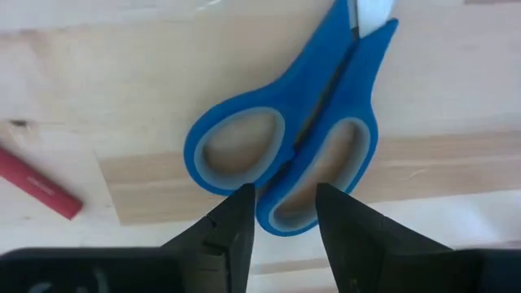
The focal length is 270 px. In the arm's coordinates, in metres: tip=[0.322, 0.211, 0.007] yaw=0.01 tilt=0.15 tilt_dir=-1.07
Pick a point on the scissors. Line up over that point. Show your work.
Scissors: at (290, 146)
Spot straight below the gripper: (282, 177)
Error right in the picture ≈ 0.003 m
Error up in the picture ≈ 0.015 m
Picture right, in the arm's axes = (cos(yaw), sin(yaw)) = (cos(0.01), sin(0.01)) = (1.000, 0.010)
Picture up, in the arm's axes = (-sin(yaw), cos(yaw)) = (-0.010, 1.000)
Move = error right × picture right + error up × picture up = 0.003 × (1.000, 0.010) + 0.015 × (-0.010, 1.000) = (0.003, 0.015) m
Target = tip + move = (0.322, 0.211) + (0.003, 0.015) = (0.325, 0.226) m
Length of the move = √(0.003² + 0.015²) = 0.015 m
Already lined up (within 0.02 m)? 0.015 < 0.02, so yes
